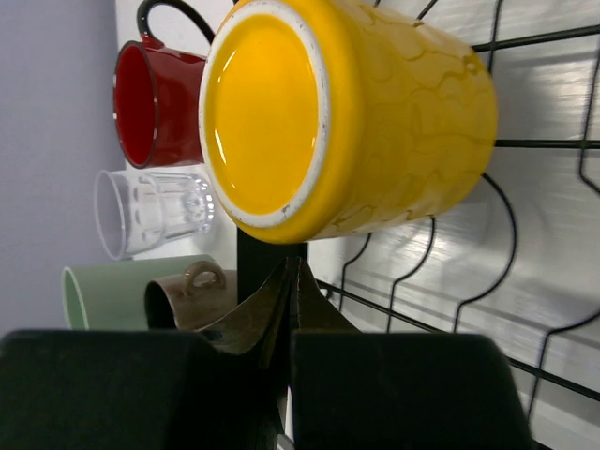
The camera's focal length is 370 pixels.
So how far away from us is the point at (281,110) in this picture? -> 11.0 cm
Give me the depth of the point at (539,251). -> 16.2 cm
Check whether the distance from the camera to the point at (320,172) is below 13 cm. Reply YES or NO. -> YES
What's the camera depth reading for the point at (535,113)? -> 15.7 cm
